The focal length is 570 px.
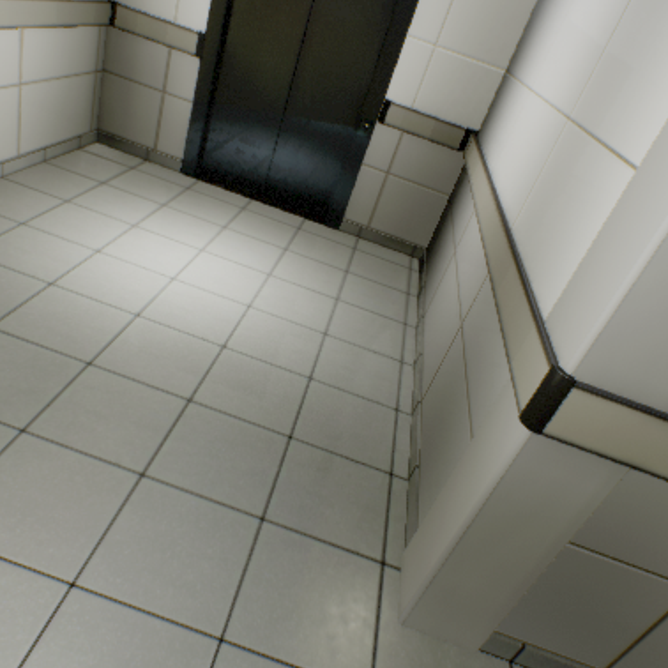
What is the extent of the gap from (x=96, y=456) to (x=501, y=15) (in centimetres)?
398

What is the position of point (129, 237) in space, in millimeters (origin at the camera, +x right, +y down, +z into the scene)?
(-1372, -642, 3728)

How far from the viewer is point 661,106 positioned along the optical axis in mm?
1515

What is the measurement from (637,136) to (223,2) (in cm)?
373

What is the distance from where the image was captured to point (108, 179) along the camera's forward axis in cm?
440

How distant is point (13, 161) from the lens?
3910 millimetres

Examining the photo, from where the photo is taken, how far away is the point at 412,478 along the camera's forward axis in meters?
2.58

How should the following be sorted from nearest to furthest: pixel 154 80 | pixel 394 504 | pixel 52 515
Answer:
pixel 52 515 → pixel 394 504 → pixel 154 80

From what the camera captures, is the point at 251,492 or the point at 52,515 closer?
the point at 52,515

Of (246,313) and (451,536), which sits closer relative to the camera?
(451,536)

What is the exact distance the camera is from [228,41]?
453cm

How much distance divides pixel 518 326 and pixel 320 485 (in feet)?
3.71

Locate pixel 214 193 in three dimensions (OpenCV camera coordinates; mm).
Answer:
(-1040, -1212, 4846)

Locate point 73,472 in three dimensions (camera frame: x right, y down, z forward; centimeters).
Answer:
(-99, 52, 209)

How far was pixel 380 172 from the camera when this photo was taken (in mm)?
4754

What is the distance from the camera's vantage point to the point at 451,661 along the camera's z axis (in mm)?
1973

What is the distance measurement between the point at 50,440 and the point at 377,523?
1.36 meters

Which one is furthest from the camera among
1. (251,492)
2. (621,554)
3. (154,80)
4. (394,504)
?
(154,80)

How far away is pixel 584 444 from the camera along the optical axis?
4.96ft

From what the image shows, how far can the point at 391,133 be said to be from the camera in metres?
4.59

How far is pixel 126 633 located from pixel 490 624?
46.9 inches

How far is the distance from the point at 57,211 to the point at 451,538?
3.28 metres

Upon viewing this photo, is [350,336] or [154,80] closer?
[350,336]
